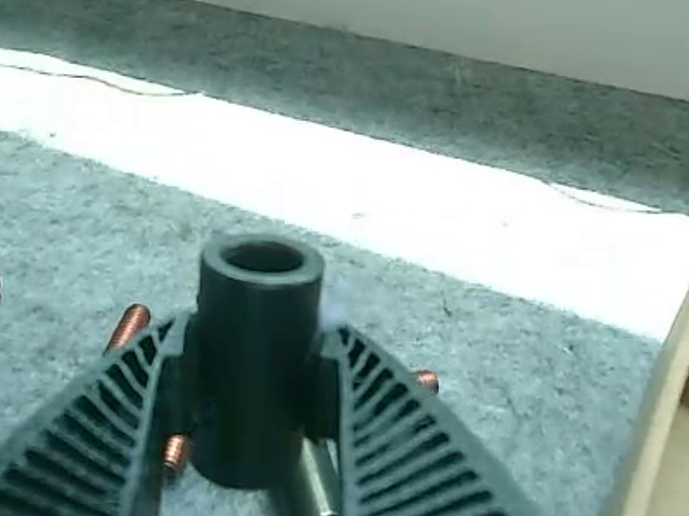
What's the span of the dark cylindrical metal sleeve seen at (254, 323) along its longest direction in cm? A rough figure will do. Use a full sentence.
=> The estimated length of the dark cylindrical metal sleeve seen at (254, 323) is 4 cm.
